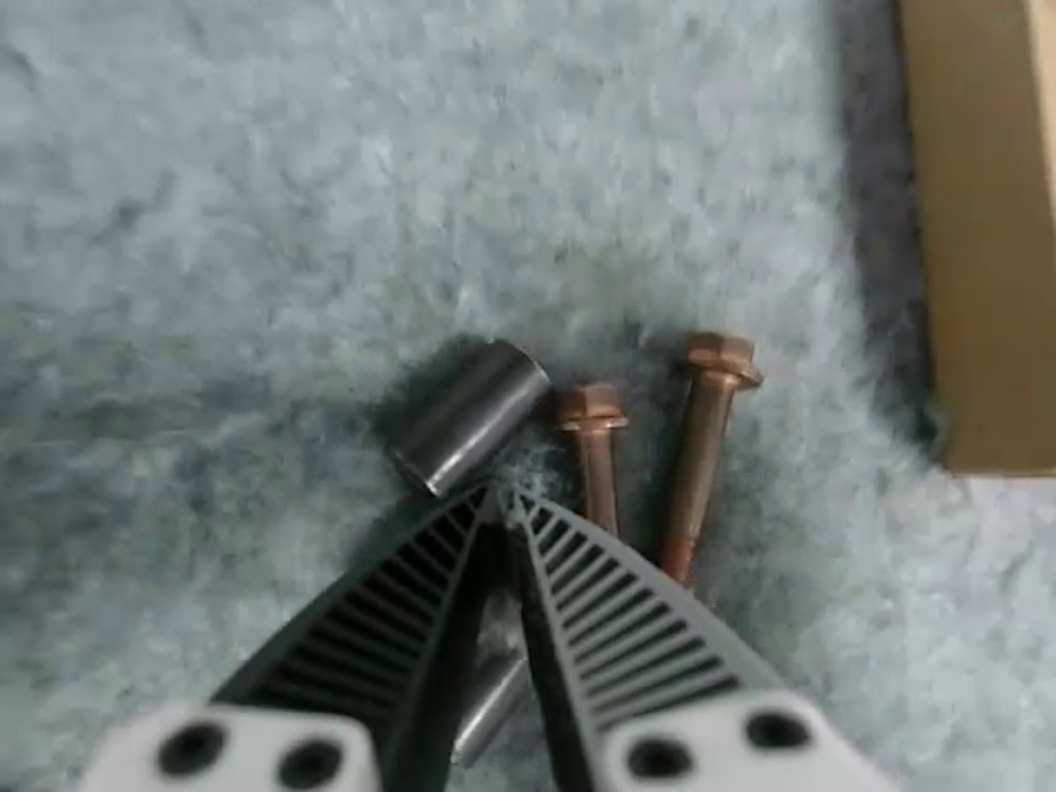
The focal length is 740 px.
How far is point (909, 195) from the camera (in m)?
0.222
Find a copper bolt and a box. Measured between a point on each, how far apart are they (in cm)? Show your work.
Copper bolt: pixel (588, 408), depth: about 16.2 cm
Box: pixel (980, 56), depth: about 18.5 cm
Offset in the image plane: about 13.2 cm
Depth offset = 18.5 - 16.2 = 2.3 cm
Straight-line distance = sqrt(offset in the image plane^2 + depth offset^2) = sqrt(13.2^2 + 2.3^2) = 13.4 cm
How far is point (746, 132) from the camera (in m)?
0.211
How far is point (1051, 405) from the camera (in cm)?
16.5
